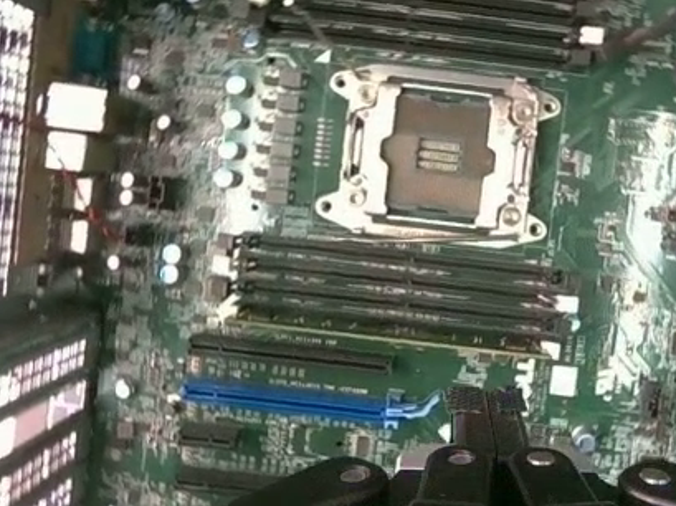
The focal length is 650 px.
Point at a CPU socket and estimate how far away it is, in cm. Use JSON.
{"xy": [437, 161], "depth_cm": 29.1}
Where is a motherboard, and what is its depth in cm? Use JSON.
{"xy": [390, 192], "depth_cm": 29.1}
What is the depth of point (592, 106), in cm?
29.4
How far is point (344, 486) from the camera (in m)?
0.097
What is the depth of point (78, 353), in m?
0.275
